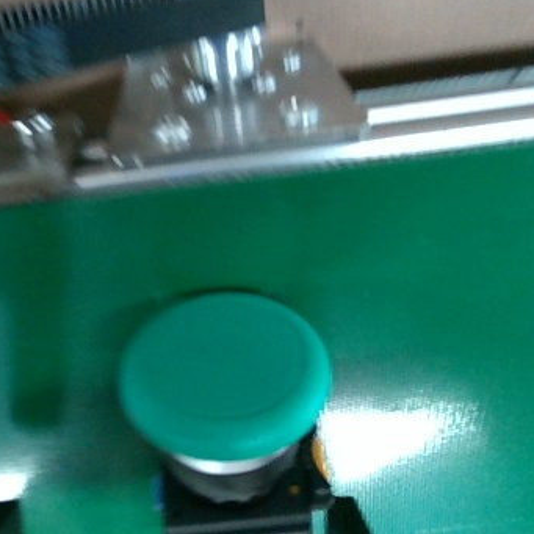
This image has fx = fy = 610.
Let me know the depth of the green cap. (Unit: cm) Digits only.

12.3

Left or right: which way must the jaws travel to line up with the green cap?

right

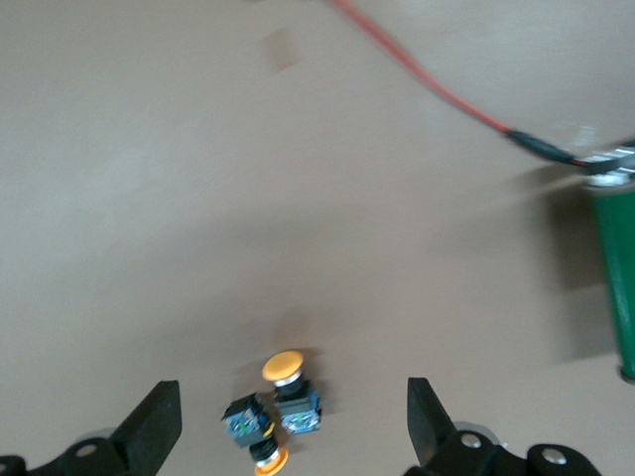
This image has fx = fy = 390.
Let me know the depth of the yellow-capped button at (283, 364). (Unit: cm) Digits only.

37.0

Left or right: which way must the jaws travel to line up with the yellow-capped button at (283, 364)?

left

